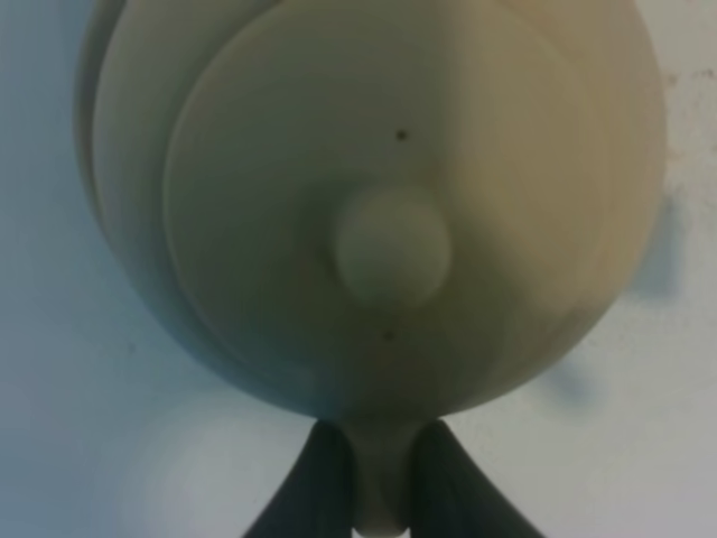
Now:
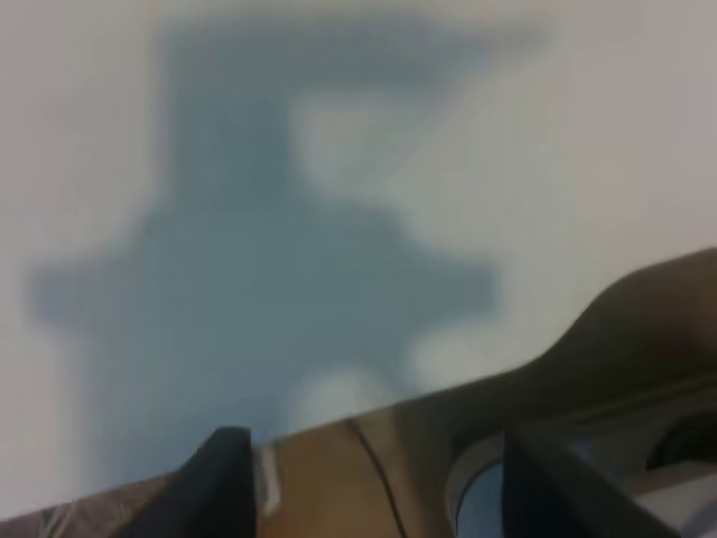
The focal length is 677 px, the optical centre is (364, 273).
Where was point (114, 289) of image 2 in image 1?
out of view
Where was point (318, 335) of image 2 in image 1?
out of view
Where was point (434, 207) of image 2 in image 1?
out of view
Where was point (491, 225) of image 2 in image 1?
out of view
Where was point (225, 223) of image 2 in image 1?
out of view
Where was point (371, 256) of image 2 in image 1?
out of view
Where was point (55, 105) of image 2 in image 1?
out of view
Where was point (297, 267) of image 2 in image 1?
out of view
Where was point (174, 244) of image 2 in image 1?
out of view
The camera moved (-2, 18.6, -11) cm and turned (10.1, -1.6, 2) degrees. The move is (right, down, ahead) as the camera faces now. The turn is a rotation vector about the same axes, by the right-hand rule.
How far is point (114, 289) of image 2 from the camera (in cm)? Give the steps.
Same point in image 1: out of view, so can't triangulate
Depth by eye ≈ 28.9 cm
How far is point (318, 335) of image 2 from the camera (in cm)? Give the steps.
Same point in image 1: out of view, so can't triangulate
Depth by eye ≈ 29.2 cm
